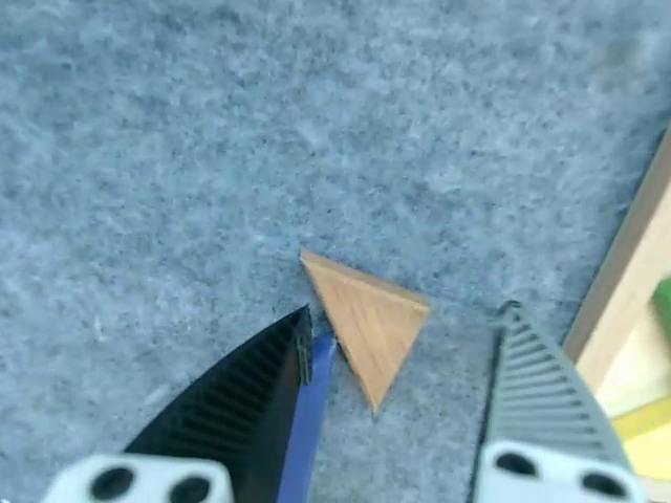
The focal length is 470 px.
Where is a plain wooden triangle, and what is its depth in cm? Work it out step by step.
Position in the image: (368, 320)
Edges: (335, 332), (418, 293)
Span in pixels = √((418 - 335)² + (332 - 293)²) = 92 px
True span ≈ 2.3 cm
Distance = focal length × true span / span in pixels = 470 × 2.3 / 92 = 11.8 cm
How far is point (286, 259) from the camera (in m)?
0.118
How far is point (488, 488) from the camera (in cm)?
6.9
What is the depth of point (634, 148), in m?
0.106
